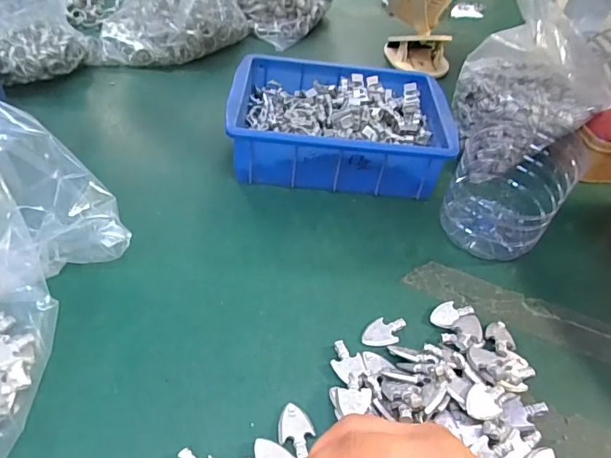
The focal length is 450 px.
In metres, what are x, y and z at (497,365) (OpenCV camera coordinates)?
(0.147, 0.105, 0.345)

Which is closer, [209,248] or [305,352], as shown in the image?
[305,352]

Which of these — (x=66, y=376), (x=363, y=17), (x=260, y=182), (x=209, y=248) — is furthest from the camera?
(x=363, y=17)

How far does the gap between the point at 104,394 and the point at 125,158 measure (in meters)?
0.289

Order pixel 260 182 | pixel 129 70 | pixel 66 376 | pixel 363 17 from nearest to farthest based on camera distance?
pixel 66 376 → pixel 260 182 → pixel 129 70 → pixel 363 17

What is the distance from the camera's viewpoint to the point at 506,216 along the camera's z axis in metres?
0.497

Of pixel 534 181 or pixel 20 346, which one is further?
pixel 534 181

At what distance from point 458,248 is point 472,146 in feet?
0.507

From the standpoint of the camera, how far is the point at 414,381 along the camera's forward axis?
331 mm

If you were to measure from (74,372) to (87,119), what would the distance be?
0.357 meters

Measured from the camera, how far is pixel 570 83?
0.558 m

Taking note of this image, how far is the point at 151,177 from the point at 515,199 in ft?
1.318

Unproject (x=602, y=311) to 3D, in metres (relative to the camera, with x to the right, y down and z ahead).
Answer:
(0.279, 0.078, 0.425)

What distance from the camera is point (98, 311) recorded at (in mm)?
370

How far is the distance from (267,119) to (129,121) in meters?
0.189

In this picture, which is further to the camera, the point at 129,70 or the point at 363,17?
the point at 363,17

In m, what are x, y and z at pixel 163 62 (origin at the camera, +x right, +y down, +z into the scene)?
(-0.208, -0.245, 0.663)

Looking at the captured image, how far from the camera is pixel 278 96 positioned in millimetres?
550

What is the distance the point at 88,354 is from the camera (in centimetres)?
34.1

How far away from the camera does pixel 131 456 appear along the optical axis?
0.297 metres

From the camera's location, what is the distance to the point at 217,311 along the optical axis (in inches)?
15.06

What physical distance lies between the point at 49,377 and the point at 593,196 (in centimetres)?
58.8

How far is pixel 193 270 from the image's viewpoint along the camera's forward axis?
411mm
